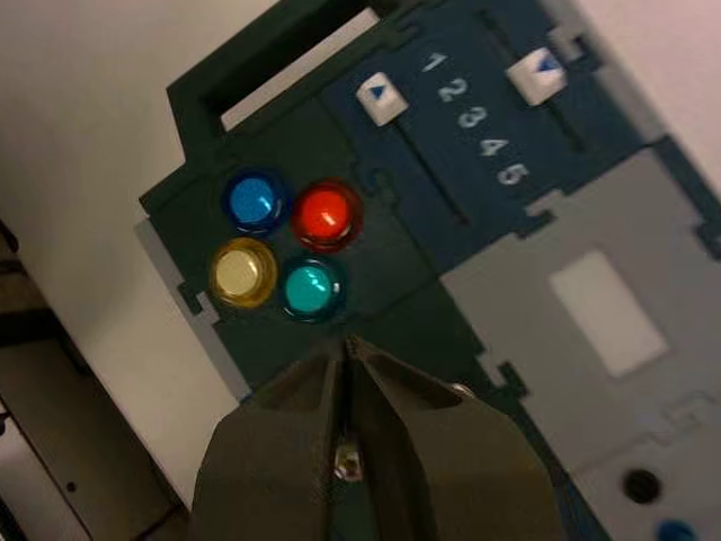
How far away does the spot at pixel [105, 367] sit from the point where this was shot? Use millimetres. 317 mm
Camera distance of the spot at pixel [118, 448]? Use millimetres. 480 mm
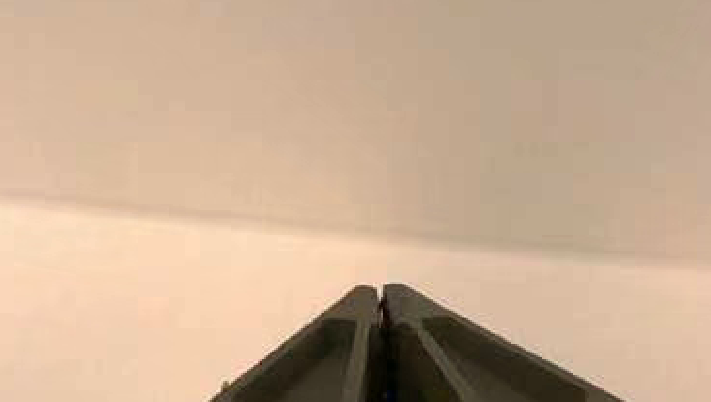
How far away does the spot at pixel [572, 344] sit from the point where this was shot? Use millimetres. 618 mm
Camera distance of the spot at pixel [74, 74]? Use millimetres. 661 mm
